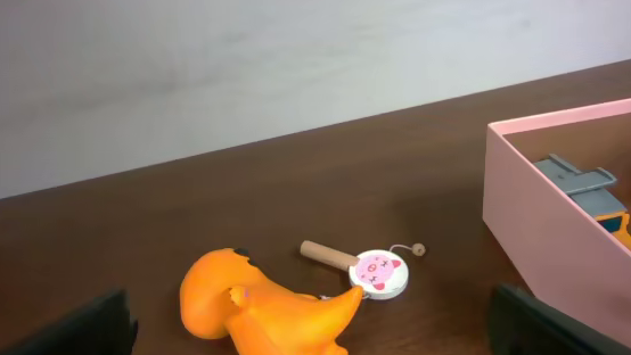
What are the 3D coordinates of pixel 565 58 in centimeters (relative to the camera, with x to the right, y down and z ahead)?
(42.0, -20.0, 61.7)

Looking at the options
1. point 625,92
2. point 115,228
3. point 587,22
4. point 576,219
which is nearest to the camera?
point 576,219

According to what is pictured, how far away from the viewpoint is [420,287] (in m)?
0.31

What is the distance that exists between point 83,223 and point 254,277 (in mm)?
350

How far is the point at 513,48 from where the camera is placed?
599mm

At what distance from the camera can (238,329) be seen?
241 mm

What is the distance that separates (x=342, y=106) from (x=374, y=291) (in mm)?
378

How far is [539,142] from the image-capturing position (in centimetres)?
31.1

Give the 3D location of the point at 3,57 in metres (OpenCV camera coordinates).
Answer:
(-0.451, -0.174, 0.525)

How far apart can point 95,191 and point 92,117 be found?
117 millimetres

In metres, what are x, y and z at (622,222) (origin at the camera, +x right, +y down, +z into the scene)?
(0.215, 0.032, 0.258)

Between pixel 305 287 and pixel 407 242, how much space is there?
0.10m

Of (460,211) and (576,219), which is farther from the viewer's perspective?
(460,211)

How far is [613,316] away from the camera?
195 millimetres

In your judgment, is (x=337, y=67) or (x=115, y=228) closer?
(x=115, y=228)

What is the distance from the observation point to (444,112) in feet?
1.94

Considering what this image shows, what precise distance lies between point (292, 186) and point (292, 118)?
170 mm

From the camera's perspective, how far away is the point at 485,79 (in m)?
0.62

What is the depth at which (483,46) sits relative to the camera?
592mm

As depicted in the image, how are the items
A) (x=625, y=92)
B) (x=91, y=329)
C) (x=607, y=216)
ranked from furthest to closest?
(x=625, y=92), (x=607, y=216), (x=91, y=329)

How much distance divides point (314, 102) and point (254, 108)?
0.324 feet

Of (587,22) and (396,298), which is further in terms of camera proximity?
(587,22)

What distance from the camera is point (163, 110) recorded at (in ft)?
1.92
